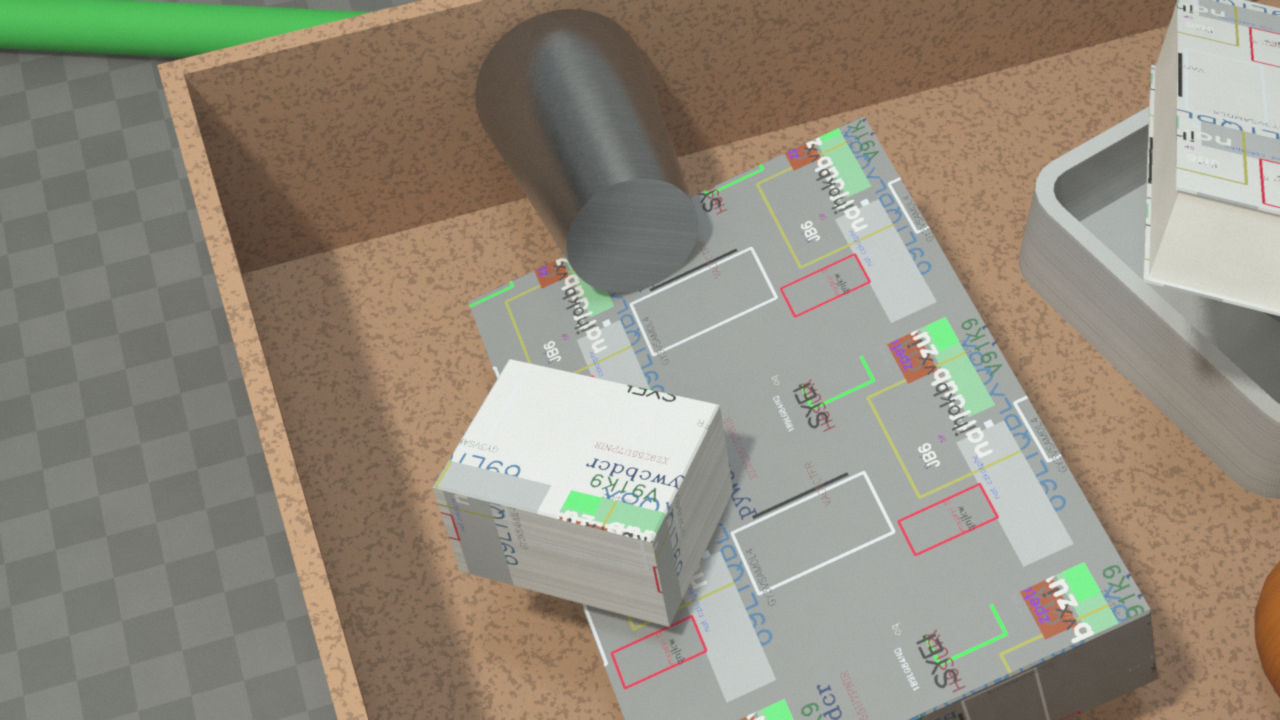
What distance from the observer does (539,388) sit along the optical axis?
618 mm

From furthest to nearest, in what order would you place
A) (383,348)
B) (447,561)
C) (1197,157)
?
(383,348), (447,561), (1197,157)

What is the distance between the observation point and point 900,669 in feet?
1.930

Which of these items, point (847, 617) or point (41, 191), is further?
point (41, 191)

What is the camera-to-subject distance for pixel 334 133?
74.5cm

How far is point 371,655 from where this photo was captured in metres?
0.682

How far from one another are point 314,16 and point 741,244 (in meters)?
0.270

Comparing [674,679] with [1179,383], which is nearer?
[674,679]

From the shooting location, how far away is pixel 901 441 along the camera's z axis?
0.629 m

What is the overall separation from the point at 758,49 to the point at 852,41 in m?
0.045

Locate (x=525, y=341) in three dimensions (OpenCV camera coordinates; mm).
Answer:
(-42, -7, 691)

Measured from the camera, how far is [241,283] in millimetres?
636

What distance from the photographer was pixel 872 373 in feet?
2.115

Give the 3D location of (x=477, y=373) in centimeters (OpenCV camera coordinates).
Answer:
(-6.5, 0.5, 75.7)

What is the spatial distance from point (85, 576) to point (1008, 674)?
0.347 meters

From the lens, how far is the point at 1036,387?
74.9 cm

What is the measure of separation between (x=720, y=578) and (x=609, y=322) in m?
0.114
